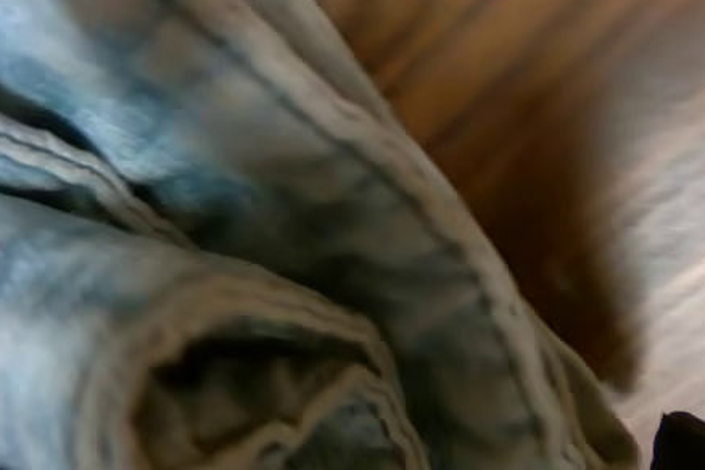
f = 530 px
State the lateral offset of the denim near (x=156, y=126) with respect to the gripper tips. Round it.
left: 3 cm
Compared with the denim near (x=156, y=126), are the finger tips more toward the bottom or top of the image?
bottom
